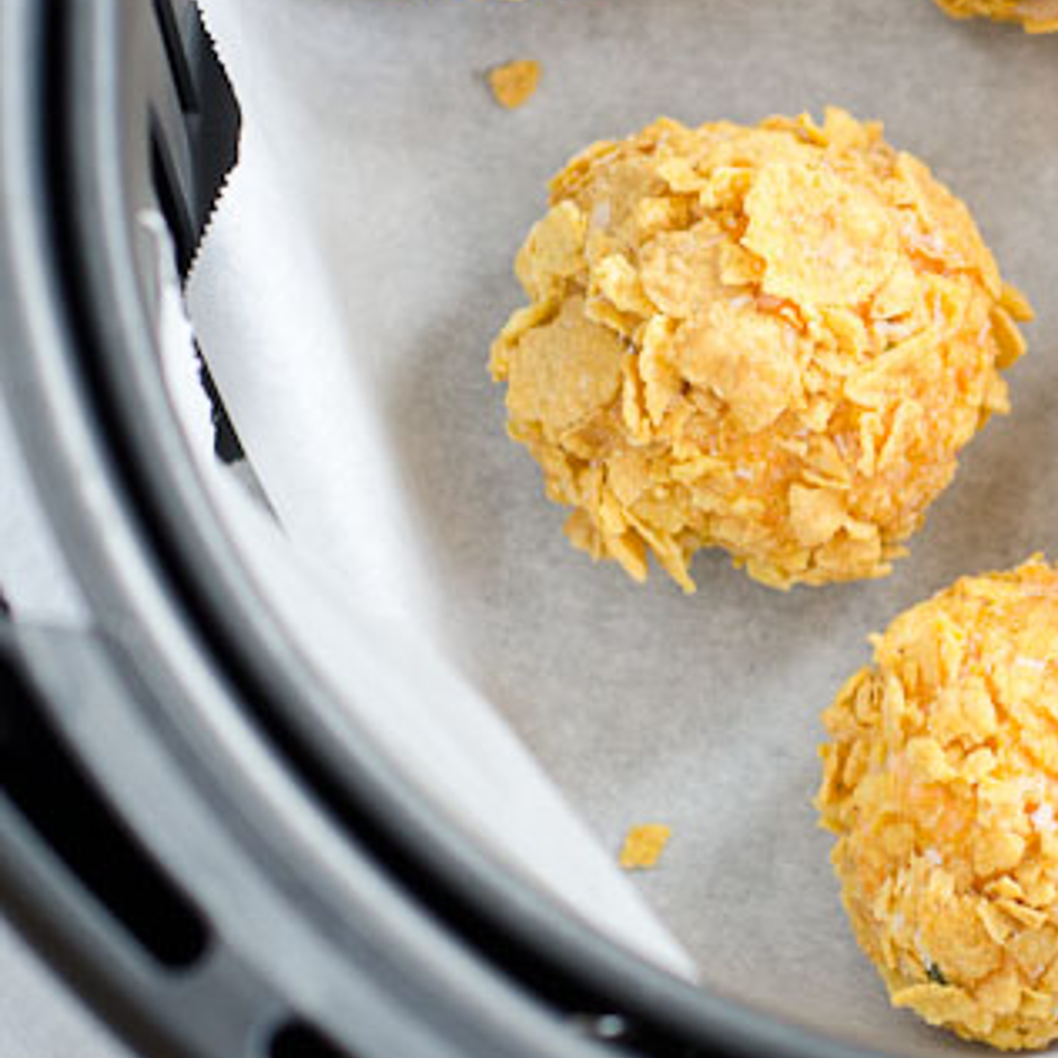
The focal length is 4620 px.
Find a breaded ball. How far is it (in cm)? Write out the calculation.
Location: (751, 346)
Opposite edges: (490, 373), (1026, 313)
Apparent size = √((1026 − 490)² + (373 − 313)²) = 539 px
Physical size ≈ 4.7 cm
Distance from the camera = focal length × physical size ÷ apparent size = 4620 × 4.7 ÷ 539 = 40.3 cm
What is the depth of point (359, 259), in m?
0.417
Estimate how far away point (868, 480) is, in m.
0.401
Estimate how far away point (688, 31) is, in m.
0.428
